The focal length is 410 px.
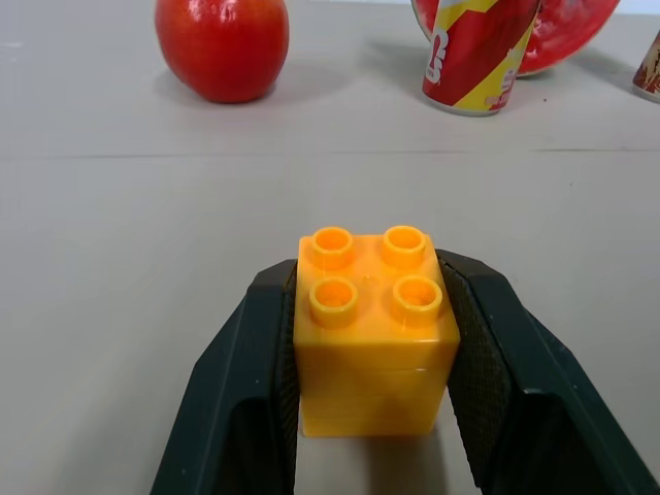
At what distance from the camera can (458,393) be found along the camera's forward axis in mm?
81

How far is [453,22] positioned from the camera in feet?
0.76

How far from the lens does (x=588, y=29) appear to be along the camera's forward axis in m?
0.29

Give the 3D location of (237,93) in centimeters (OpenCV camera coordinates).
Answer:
(-5.6, -9.4, 24.6)

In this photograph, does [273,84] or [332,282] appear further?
[273,84]

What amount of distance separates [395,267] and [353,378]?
0.083 feet

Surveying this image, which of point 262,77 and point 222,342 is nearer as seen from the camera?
point 222,342

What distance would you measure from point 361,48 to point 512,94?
13.0cm

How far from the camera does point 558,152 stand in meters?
0.24

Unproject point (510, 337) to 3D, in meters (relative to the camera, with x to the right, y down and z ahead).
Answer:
(0.028, 0.014, 0.064)

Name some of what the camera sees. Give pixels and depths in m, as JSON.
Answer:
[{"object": "yellow-orange cube", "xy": [373, 334], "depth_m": 0.076}]

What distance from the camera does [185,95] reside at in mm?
264

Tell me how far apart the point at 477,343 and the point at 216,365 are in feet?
0.14

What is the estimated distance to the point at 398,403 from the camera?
9.2 cm

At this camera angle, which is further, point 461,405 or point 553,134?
point 553,134

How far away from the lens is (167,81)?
27.8 cm

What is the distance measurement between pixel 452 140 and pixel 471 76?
0.04m

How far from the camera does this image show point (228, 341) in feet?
0.23
